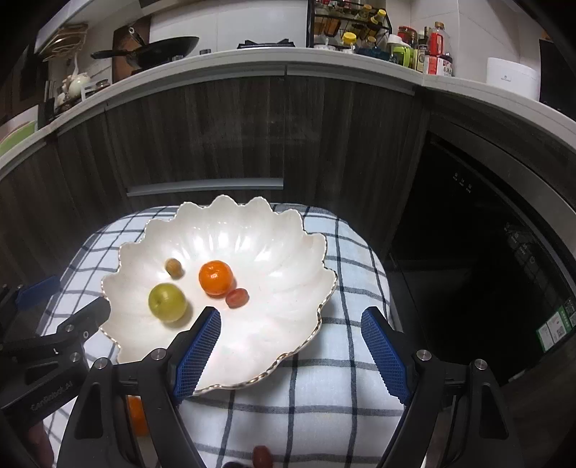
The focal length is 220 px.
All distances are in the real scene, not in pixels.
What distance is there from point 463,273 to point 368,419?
0.403m

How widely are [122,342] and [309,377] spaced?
0.660 feet

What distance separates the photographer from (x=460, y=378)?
5.4 cm

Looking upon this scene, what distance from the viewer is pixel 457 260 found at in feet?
1.344

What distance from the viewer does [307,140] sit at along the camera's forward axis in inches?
22.21

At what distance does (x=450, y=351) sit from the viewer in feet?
1.302

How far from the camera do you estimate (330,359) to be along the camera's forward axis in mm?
214

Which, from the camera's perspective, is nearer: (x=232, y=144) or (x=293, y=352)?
(x=293, y=352)

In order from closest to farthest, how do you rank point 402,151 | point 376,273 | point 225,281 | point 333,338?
1. point 333,338
2. point 225,281
3. point 376,273
4. point 402,151

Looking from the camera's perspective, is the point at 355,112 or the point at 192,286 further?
the point at 355,112

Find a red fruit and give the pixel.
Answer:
(261,455)

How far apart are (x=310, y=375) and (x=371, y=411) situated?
0.076 meters

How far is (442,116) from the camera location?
39.1cm

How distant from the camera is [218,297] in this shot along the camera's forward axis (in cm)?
27.1

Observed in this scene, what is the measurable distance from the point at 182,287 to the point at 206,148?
0.460 metres

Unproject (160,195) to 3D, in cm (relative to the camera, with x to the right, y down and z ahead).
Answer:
(-45.3, -18.2, 66.3)

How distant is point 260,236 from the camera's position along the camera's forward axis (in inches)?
12.80

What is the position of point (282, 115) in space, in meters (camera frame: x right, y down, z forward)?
(-0.022, -0.349, 0.513)
